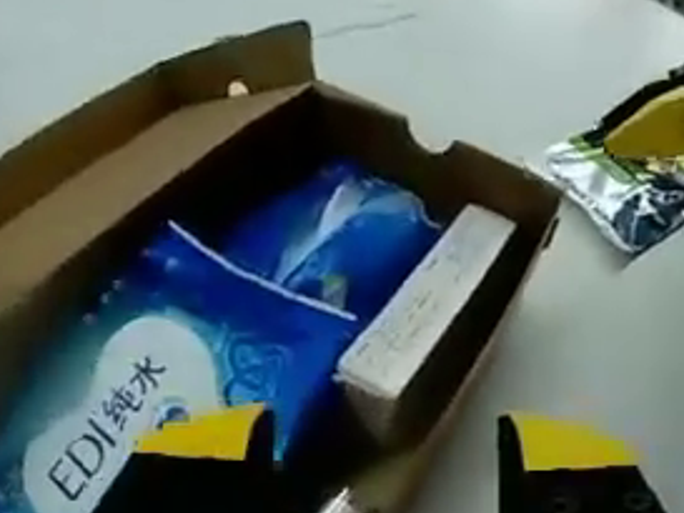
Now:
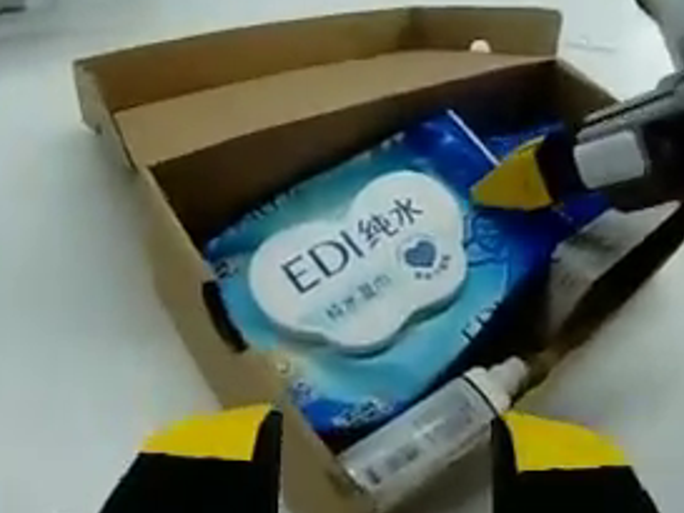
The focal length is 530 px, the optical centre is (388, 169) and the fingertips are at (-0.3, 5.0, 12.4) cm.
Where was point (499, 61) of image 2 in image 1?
[258, 105]
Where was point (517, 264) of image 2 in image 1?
[293, 393]
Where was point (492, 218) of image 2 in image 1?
[250, 343]
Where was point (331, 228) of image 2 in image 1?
[79, 419]
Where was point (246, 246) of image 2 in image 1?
[13, 462]
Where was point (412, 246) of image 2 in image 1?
[162, 417]
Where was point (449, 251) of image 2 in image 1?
[204, 410]
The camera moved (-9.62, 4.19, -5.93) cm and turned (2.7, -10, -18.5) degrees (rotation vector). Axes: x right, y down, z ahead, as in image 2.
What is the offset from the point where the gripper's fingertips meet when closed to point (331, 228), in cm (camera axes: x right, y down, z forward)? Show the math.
In image 1: (79, 419)
Lens distortion: too large to triangulate
Estimated depth ≈ 25.1 cm
Right of the camera = (x - centre x) · depth / focal length = (331 - 388) · 25.1 / 530 = -2.7 cm
Down from the camera = (y - centre y) · depth / focal length = (228 - 169) · 25.1 / 530 = 2.8 cm
From the fingertips = (right, down, depth) - fingertips = (-2.7, 2.8, 25.1) - (-0.3, 5.0, 12.4) = (-2.4, -2.2, 12.7) cm
Would closing now pinch that exact spot? no
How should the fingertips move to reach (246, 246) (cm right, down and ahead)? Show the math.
In image 1: (13, 462)
Lens distortion: too large to triangulate
Estimated depth ≈ 24.1 cm
Right of the camera ≈ -6.6 cm
Down from the camera ≈ 3.6 cm
From the fingertips = (right, down, depth) - fingertips = (-6.6, 3.6, 24.1) - (-0.3, 5.0, 12.4) = (-6.3, -1.4, 11.7) cm
Would closing now pinch that exact spot? no
